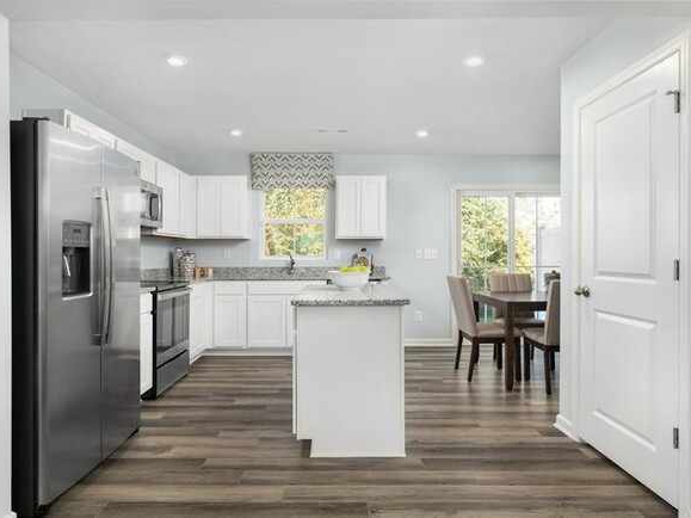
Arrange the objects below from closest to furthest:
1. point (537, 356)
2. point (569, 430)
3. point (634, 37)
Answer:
point (634, 37), point (569, 430), point (537, 356)

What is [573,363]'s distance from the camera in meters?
2.91

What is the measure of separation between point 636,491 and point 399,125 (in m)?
3.50

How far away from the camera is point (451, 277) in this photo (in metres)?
4.42

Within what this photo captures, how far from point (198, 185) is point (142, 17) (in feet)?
12.4

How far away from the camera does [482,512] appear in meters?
2.06

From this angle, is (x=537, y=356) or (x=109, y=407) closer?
(x=109, y=407)

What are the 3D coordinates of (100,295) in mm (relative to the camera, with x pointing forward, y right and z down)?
(2427, -1308, 194)

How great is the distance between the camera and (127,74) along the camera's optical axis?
3.25 m

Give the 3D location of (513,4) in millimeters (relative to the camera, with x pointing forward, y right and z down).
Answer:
(1874, 677, -1028)

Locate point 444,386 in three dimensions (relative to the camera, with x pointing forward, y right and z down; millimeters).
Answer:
(4066, 867, 1116)

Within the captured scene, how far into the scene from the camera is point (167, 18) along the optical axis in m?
1.94

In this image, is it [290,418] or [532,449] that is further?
[290,418]

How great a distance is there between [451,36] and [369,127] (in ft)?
6.38

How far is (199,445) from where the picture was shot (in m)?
2.76

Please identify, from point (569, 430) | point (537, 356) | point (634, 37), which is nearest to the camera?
point (634, 37)

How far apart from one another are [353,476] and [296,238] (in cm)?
390

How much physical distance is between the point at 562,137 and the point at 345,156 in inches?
126

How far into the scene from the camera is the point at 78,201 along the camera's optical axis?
7.38 feet

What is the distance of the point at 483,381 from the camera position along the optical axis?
13.8 feet

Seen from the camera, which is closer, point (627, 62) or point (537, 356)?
point (627, 62)

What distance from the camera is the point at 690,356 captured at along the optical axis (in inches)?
78.4

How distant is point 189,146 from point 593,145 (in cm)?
432
